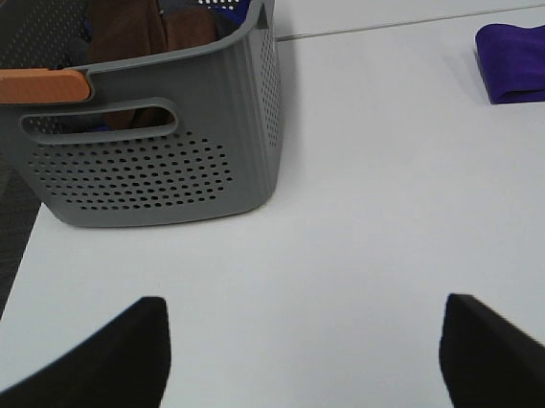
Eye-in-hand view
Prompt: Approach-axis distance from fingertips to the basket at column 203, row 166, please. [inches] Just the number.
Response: 11.8

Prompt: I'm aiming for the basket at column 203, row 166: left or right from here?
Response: left

